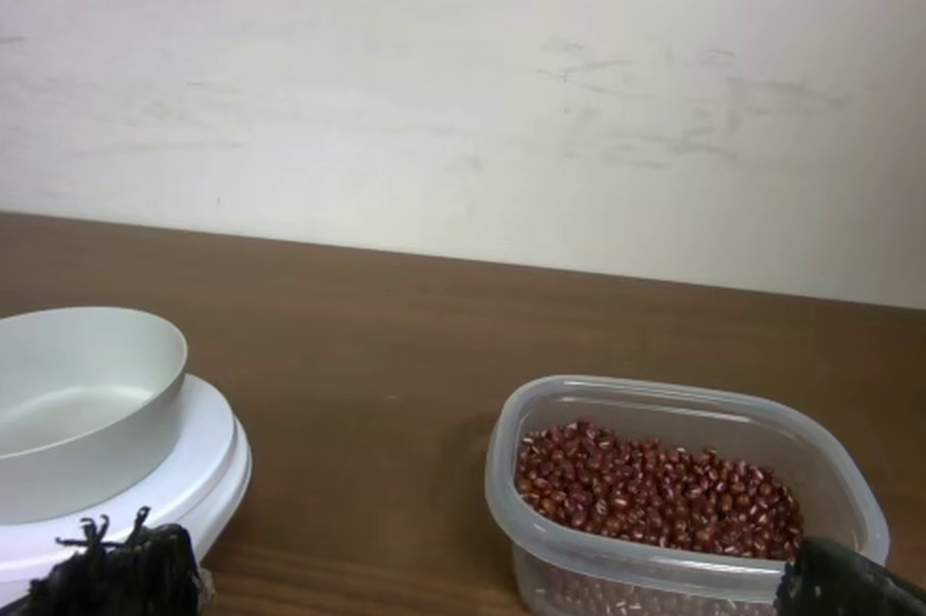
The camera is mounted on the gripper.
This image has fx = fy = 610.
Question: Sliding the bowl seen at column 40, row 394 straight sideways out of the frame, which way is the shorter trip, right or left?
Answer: Left

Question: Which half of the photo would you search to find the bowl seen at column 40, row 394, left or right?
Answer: Left

